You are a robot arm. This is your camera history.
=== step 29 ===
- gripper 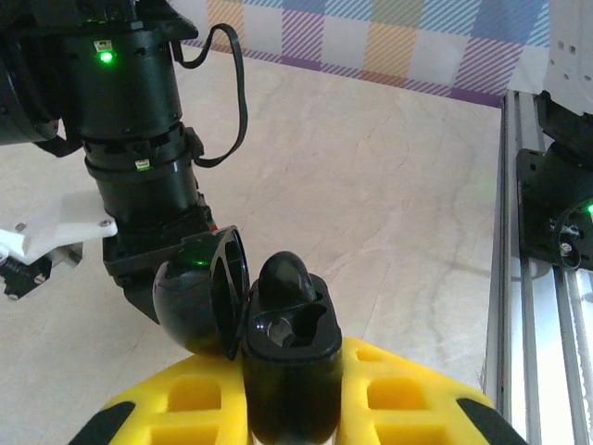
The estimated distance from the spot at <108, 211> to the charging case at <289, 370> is 0.189 meters.
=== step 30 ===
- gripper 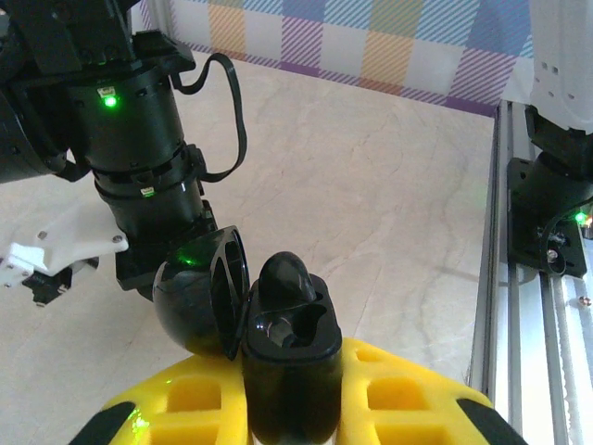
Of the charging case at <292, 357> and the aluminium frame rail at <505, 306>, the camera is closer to the charging case.
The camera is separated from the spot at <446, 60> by 0.655 meters.
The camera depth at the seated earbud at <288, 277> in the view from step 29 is 0.088 meters.
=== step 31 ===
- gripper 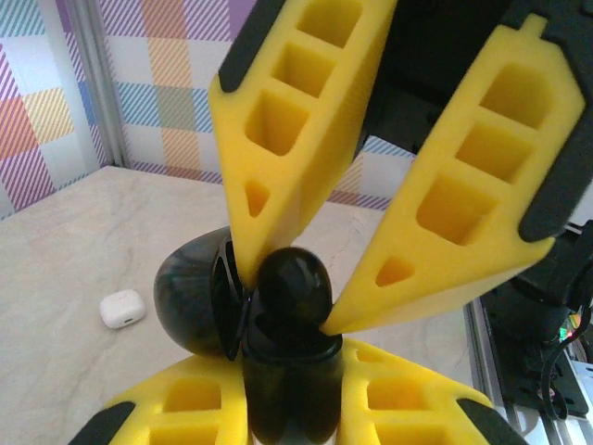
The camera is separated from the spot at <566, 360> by 0.375 meters.
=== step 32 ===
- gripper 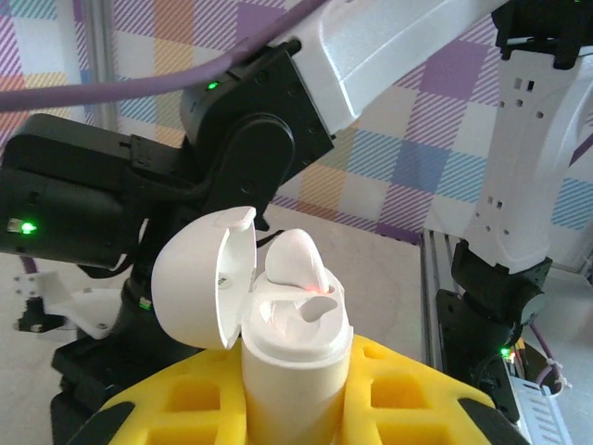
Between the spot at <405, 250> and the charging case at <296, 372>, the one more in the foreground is the charging case at <296, 372>.
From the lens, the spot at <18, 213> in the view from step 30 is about 0.391 meters away.
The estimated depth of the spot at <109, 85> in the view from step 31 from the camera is 0.760 meters.
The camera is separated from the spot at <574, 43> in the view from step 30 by 0.256 meters.
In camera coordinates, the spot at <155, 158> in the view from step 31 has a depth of 0.833 meters.
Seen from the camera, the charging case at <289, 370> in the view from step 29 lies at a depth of 0.063 meters.
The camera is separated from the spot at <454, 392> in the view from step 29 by 0.063 meters.
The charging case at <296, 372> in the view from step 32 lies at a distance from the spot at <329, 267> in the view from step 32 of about 0.504 meters.
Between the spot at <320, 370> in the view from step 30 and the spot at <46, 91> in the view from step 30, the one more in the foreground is the spot at <320, 370> in the view from step 30.
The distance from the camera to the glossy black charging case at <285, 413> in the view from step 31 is 0.064 meters.
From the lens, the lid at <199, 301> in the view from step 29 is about 0.066 meters away.
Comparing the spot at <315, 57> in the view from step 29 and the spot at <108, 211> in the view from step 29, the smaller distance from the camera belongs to the spot at <108, 211> in the view from step 29.
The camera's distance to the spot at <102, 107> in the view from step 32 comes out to 0.796 meters.
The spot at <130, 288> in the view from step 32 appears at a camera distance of 0.216 meters.
